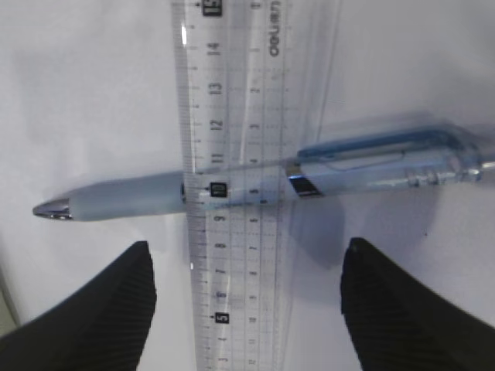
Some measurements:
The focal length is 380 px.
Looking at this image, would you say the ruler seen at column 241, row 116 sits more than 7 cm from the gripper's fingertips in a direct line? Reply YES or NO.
NO
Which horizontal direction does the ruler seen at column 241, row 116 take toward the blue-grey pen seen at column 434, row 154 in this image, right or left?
right
